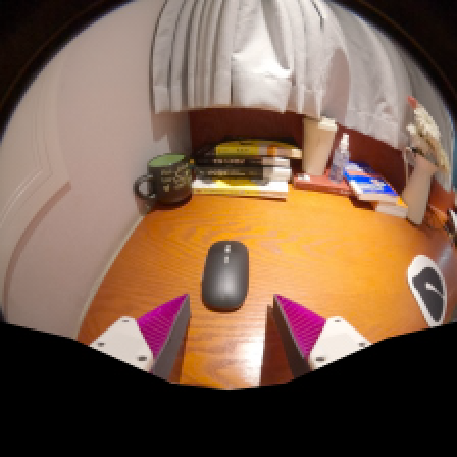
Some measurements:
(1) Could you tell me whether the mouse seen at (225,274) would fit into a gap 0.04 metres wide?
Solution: No.
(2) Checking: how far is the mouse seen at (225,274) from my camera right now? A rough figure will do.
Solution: About 0.21 metres.
